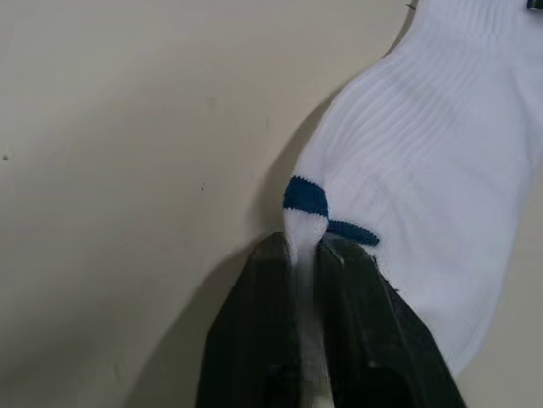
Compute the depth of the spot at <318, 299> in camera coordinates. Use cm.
8.3cm
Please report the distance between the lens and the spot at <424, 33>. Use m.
0.154m
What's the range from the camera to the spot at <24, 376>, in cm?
7.5cm
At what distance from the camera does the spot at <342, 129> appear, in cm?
11.7cm
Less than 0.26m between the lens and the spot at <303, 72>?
yes
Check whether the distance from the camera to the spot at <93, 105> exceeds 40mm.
yes
